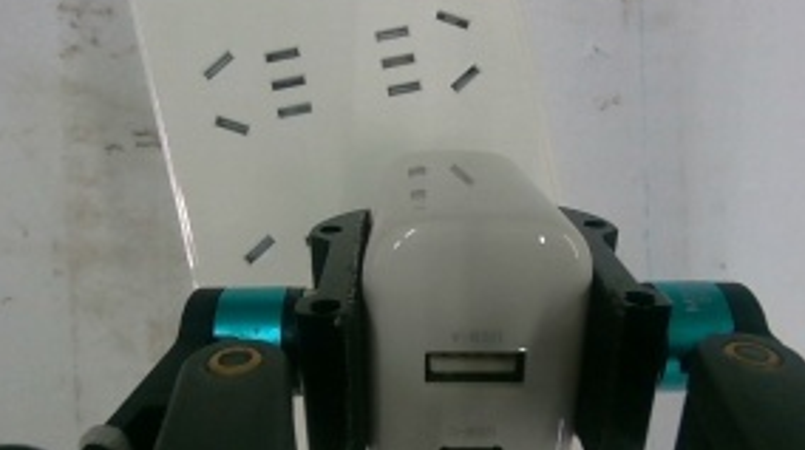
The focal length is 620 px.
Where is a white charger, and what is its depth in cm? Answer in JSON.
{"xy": [477, 264], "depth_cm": 8.1}
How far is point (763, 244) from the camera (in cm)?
17.7
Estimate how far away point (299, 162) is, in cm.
13.8
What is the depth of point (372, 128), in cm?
13.9
